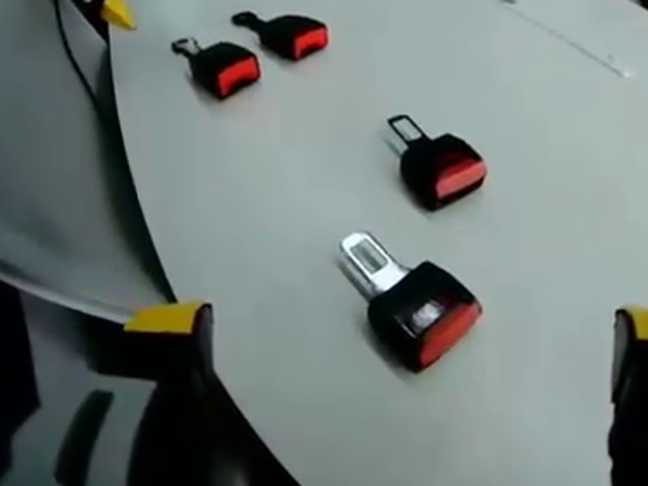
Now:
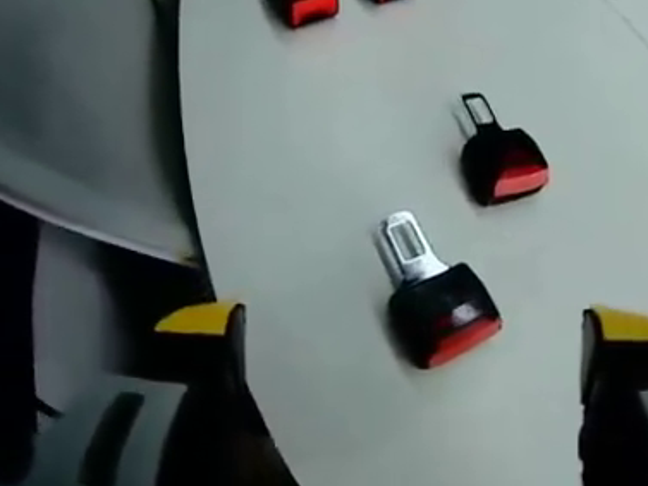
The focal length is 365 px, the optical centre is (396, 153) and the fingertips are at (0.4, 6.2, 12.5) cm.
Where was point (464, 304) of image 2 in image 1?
[439, 298]
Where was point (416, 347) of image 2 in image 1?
[405, 351]
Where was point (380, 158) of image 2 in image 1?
[325, 191]
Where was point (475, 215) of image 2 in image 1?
[426, 219]
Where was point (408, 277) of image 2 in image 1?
[377, 288]
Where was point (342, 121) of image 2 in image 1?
[283, 166]
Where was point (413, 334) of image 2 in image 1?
[398, 338]
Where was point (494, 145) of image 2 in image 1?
[426, 154]
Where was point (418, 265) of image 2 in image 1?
[384, 275]
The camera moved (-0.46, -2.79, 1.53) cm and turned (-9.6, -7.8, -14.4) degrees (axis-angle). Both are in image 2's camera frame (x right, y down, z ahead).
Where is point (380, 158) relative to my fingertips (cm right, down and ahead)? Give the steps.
Match in image 1: (325, 191)
Lens distortion: small
With the camera's turn undone = (325, 191) rotated by (9.6, 7.8, 14.4) degrees = (376, 118)
Disparity in y = 118 − 158 = -40 px
Pixels from centre = 118 − 153 = -35 px
Depth = (focal length × move down − pixels from centre × move ahead) / disparity = (365 × (-2.79) − (-35) × 1.53) / (-40) = (-1018.35 − (-53.55)) / (-40) = -964.8 / (-40) = 24.1 cm
Right of the camera = (x − centre x) × depth / focal length = (380 − 396) × 24.1 / 365 = -1.1 cm
Down from the camera = (y − centre y) × depth / focal length = (158 − 153) × 24.1 / 365 = 0.3 cm
Offset = (right, down, depth) − fingertips = (-1.1, 0.3, 24.1) − (0.4, 6.2, 12.5) = (-1.5, -5.9, 11.6) cm
Would the fingertips close on that exact spot? no
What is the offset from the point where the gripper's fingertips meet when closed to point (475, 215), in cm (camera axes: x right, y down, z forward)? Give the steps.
Match in image 1: (426, 219)
Lens distortion: small
With the camera's turn undone = (426, 219) rotated by (9.6, 7.8, 14.4) degrees = (466, 170)
Disparity in y = 170 − 215 = -45 px
Pixels from centre = 170 − 153 = 17 px
Depth = (focal length × move down − pixels from centre × move ahead) / disparity = (365 × (-2.79) − 17 × 1.53) / (-45) = (-1018.35 − 26.01) / (-45) = -1044.36 / (-45) = 23.2 cm
Right of the camera ≈ 5.2 cm
Down from the camera ≈ 4.1 cm
Offset = (right, down, depth) − fingertips = (5.2, 4.1, 23.2) − (0.4, 6.2, 12.5) = (4.8, -2.1, 10.7) cm
Would the fingertips close on that exact spot? no
